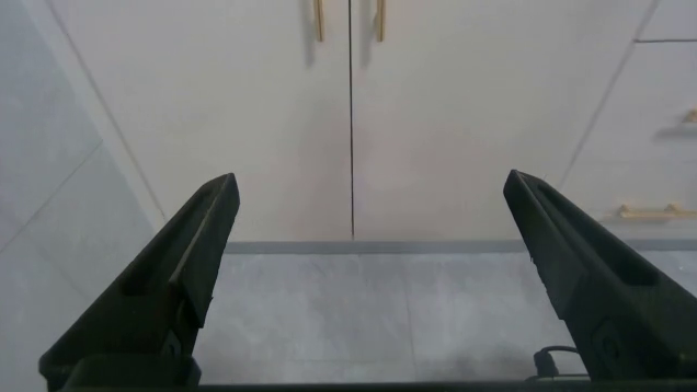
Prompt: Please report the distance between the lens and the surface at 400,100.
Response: Its depth is about 60 centimetres.

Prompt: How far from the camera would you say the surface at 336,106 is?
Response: 61 centimetres.

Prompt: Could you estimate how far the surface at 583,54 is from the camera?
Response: 55 centimetres, roughly.

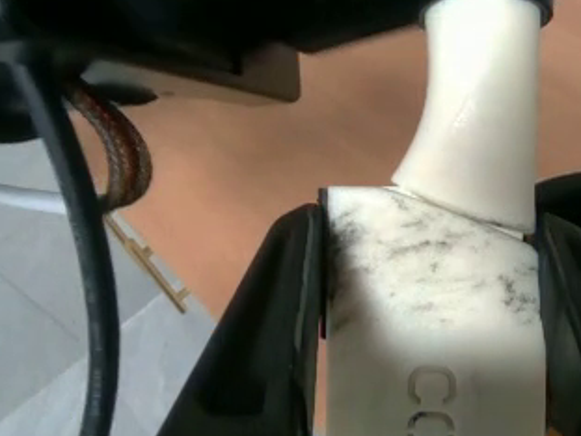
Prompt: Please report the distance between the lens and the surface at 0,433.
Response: Its depth is about 137 centimetres.

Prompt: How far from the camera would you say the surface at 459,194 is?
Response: 12 centimetres.

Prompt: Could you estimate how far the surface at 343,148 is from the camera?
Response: 60 centimetres, roughly.

